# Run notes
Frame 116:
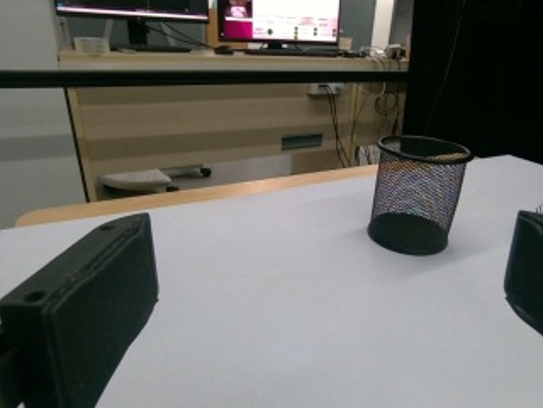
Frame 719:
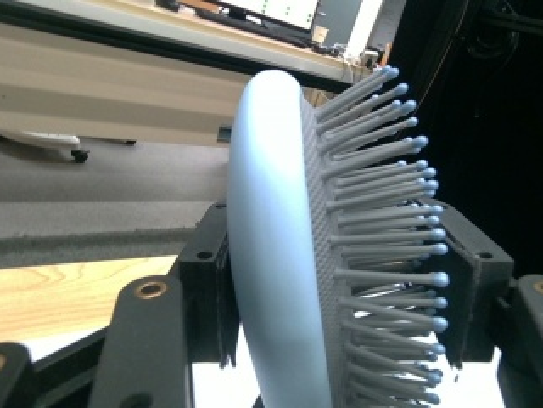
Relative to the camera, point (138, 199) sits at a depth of 1.55 m.
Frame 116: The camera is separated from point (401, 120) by 1.85 m.
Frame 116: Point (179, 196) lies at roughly 0.52 m from the camera.
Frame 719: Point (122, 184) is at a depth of 1.62 m.
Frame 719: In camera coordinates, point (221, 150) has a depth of 2.24 m.
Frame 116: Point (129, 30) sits 1.67 m from the camera.
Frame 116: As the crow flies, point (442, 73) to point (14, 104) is 1.51 m.
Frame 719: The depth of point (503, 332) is 0.07 m.
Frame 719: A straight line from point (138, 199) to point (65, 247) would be 0.39 m long.
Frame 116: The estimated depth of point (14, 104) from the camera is 1.19 m.
